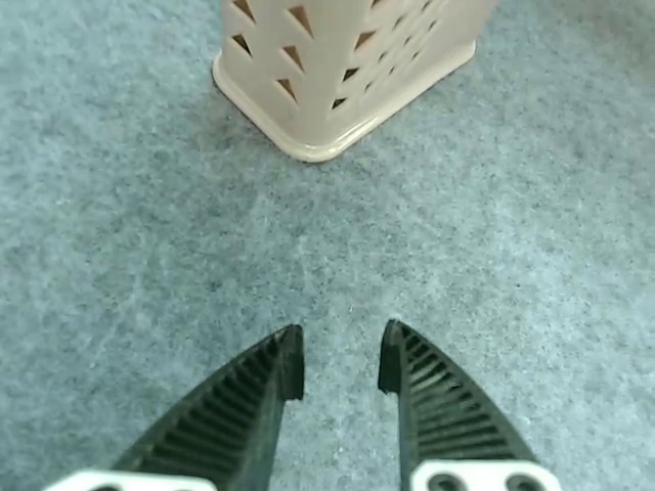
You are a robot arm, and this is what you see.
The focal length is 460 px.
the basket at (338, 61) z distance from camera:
159 mm
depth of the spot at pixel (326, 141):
201 mm
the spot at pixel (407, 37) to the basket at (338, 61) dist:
41 mm
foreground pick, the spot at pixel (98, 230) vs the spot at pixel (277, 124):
the spot at pixel (98, 230)
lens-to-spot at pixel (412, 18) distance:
174 mm
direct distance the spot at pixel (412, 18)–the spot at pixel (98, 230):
139 mm
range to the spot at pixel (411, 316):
182 mm
